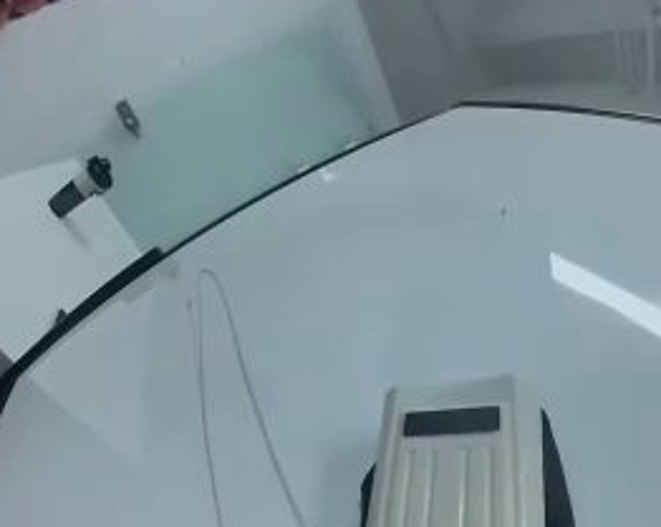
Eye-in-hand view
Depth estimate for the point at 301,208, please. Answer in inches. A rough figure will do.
19 inches

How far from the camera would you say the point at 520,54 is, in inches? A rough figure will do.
90 inches

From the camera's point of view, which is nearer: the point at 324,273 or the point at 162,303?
the point at 324,273

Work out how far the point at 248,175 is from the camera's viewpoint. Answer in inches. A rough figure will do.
95 inches

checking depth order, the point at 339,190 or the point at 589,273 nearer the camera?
the point at 589,273

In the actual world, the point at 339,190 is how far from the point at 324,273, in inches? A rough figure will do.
8 inches

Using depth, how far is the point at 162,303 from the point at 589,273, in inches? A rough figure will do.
16 inches

